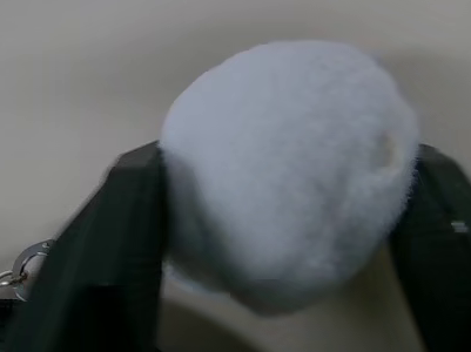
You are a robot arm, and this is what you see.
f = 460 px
<question>How much is the width of the white fluffy ball at (283, 163)?</question>
<answer>0.042m</answer>
<question>Tell me the distance from the viewpoint to the white fluffy ball at (283, 163).</question>
<answer>0.072m</answer>
